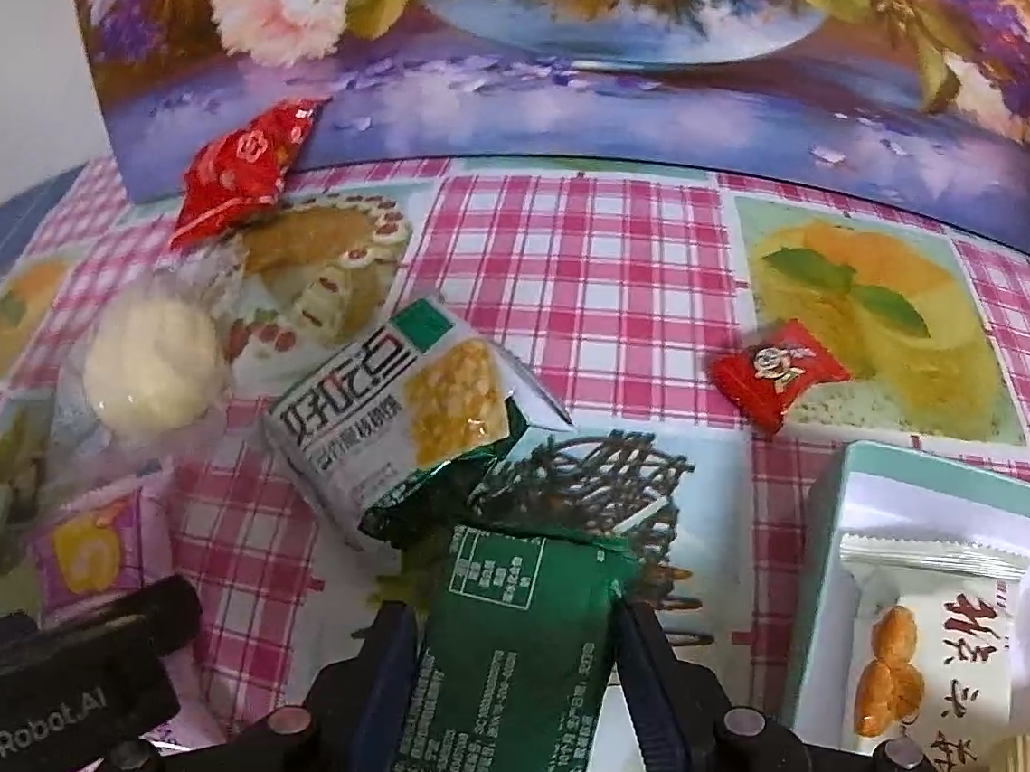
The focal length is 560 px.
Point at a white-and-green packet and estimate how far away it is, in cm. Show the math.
Position in the image: (401, 411)
Endpoints: (313, 507), (498, 346)
Apparent size = sqrt((498 - 313)^2 + (507 - 346)^2) = 245 px
Physical size ≈ 6.6 cm
Depth = focal length * physical size / apparent size = 560 * 6.6 / 245 = 15.1 cm
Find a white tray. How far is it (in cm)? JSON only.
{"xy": [817, 556], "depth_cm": 11.5}
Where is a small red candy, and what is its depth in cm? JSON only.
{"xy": [777, 371], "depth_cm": 15.1}
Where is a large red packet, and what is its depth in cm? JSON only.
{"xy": [243, 172], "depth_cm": 19.2}
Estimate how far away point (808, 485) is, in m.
0.148
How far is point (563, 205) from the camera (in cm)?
21.1
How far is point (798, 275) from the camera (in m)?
0.184
